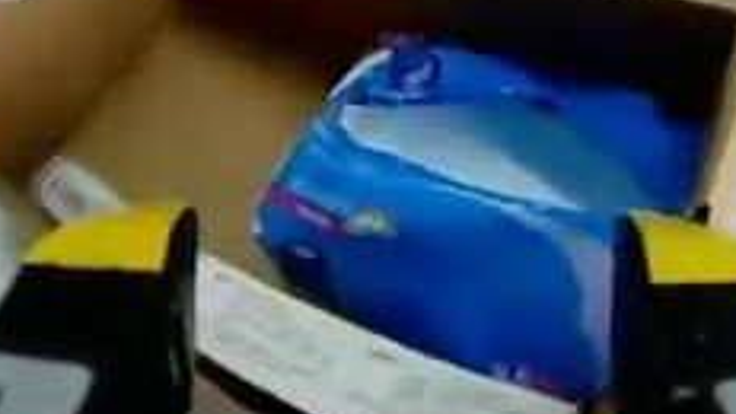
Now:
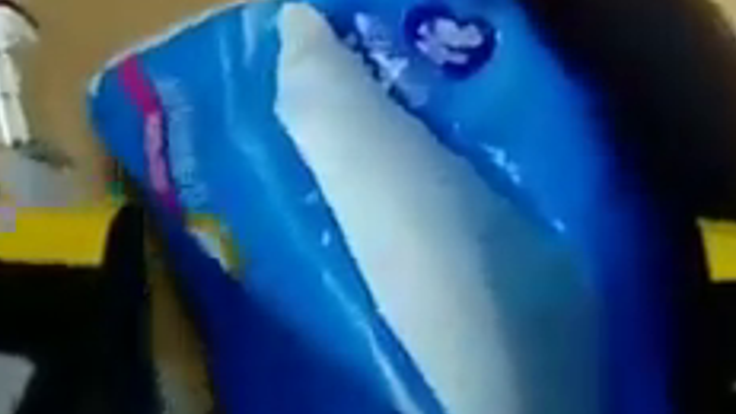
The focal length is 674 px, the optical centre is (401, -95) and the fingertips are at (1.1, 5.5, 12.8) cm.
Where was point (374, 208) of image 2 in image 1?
[441, 150]
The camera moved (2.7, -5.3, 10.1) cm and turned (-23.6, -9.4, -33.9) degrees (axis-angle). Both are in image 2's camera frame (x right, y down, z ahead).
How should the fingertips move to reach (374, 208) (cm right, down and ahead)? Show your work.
Same point in image 1: (441, 150)
Lens distortion: significant, but it mostly cancels in the depth
Without the rotation = (441, 150) rotated by (23.6, 9.4, 33.9) degrees = (484, -109)
Shift in y = -109 - 208 = -317 px
Pixels from centre = -109 - (-95) = -14 px
Depth = (focal length * move down - pixels from centre * move ahead) / shift = (674 * (-5.3) - (-14) * 10.1) / (-317) = (-3572.2 - (-141.4)) / (-317) = -3430.8 / (-317) = 10.8 cm
Right of the camera ~ -0.5 cm
Down from the camera ~ 5.3 cm
Offset = (right, down, depth) - fingertips = (-0.5, 5.3, 10.8) - (1.1, 5.5, 12.8) = (-1.6, -0.2, -2.0) cm
If I closed now, would that point be between the fingertips? yes
